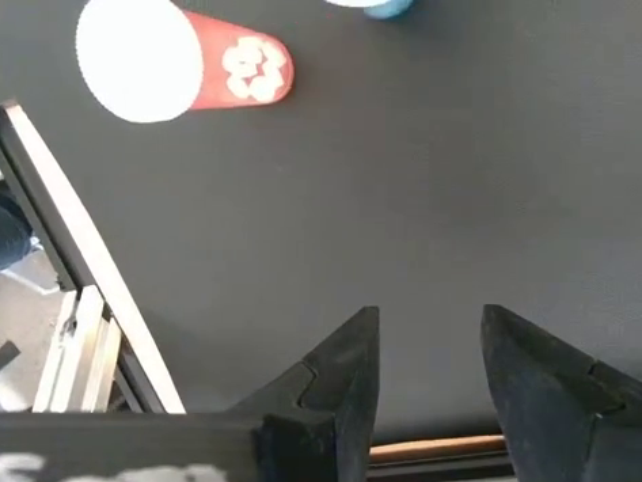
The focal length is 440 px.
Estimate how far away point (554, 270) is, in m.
0.152
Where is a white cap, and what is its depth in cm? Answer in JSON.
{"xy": [136, 40], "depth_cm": 9.3}
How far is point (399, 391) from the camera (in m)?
0.182
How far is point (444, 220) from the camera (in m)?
0.155
